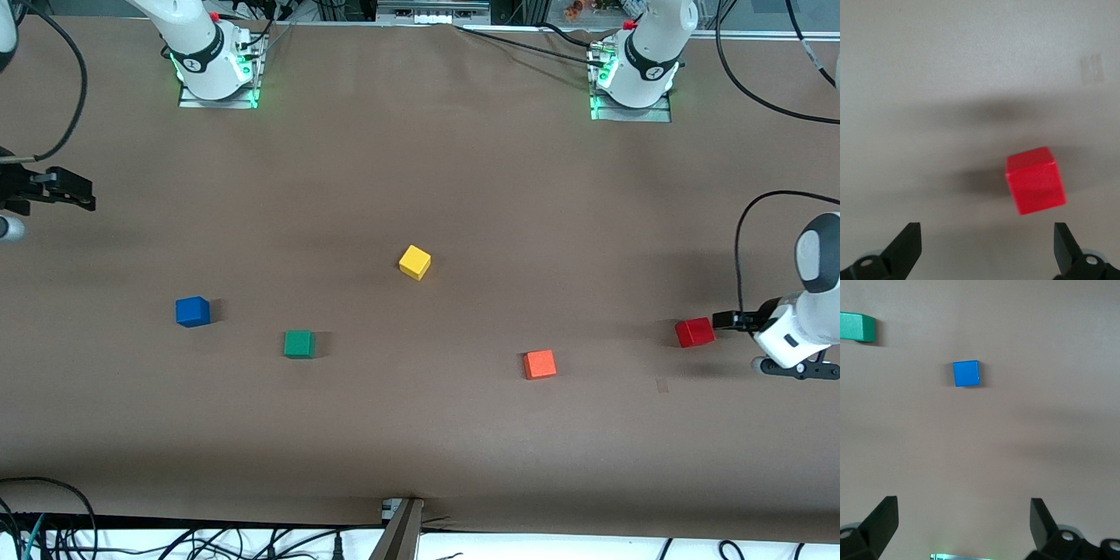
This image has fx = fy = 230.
**Would you say the end effector should go up or down, in its camera view, to point directly at the red block at (x=1036, y=180)? Return JSON.**
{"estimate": "up"}

**How far forward until the jaws are level with the red block at (x=1036, y=180)? I need it in cm. Return JSON.**
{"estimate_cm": 5}

**Align with the red block at (x=1036, y=180): left or right? Return JSON.**
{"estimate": "right"}

